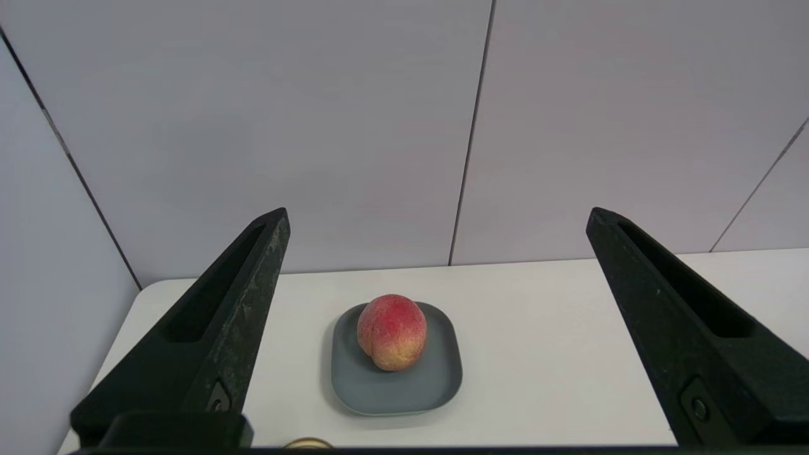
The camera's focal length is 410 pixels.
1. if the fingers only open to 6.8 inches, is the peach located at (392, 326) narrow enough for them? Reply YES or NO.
YES
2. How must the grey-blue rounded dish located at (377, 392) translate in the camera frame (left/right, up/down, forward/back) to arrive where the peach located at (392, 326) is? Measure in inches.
0.6 inches to the right, 2.7 inches up, 0.4 inches back
